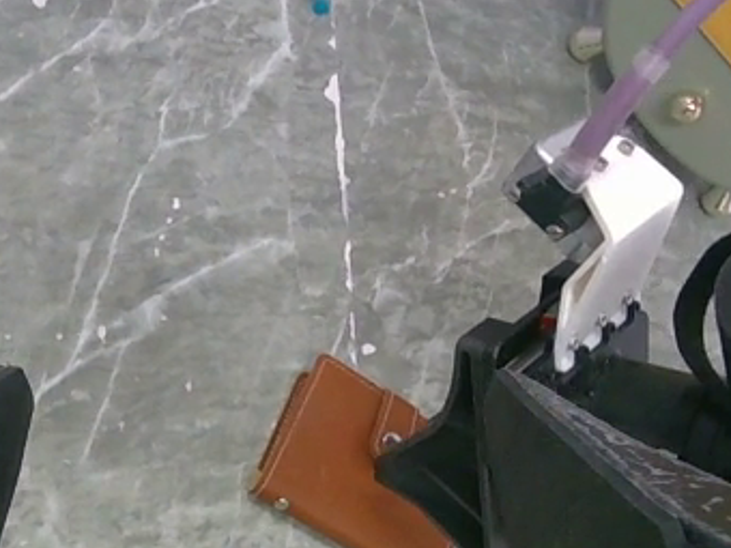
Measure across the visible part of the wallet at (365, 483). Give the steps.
Actual span ≈ 7.9 cm
Edges: (334, 540), (409, 405)
Span in the image = √((409 − 334)² + (540 − 405)²) = 154 px
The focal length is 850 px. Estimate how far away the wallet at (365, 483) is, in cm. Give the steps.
Depth = focal length × actual span ÷ span in the image = 850 × 7.9 ÷ 154 = 43.6 cm
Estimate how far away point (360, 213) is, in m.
0.489
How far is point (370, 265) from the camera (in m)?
0.479
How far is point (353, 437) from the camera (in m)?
0.418
